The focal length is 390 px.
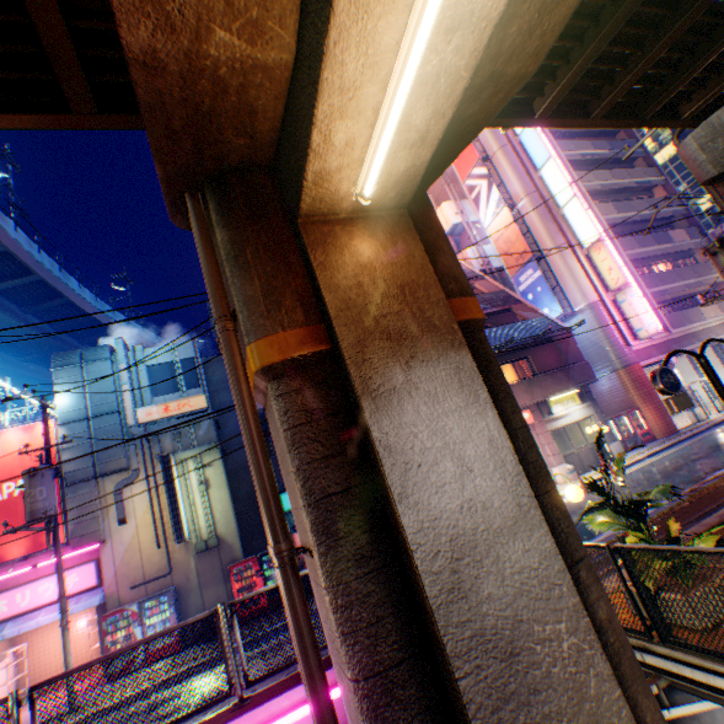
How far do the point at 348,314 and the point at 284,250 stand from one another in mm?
1287

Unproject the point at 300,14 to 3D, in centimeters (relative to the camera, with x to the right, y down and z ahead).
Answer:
(-52, -297, 332)

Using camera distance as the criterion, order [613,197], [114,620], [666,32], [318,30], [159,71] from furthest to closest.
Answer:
[613,197], [114,620], [666,32], [159,71], [318,30]

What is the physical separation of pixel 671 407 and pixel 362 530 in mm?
6631

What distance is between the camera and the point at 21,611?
14.7m

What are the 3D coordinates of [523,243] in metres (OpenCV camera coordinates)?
(11.43, -8.37, 27.57)

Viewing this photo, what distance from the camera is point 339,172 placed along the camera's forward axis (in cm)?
429

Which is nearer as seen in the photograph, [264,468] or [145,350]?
[264,468]

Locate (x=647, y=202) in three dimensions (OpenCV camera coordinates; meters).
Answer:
(22.61, -12.67, 30.60)

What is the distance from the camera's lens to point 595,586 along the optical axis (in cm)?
444

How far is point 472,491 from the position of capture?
13.3 feet

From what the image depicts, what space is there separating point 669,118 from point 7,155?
40402 millimetres

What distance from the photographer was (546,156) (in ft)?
89.5

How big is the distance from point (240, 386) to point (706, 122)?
14385mm

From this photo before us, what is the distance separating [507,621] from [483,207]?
103ft

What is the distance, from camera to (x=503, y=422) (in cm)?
489

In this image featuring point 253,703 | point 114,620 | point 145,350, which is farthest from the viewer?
point 145,350

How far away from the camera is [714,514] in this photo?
8182mm

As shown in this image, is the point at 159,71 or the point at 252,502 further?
the point at 252,502

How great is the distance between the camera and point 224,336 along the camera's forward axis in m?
4.76

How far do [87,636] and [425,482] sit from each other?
1998 centimetres

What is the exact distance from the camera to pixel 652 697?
13.7 feet

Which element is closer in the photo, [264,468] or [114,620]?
[264,468]
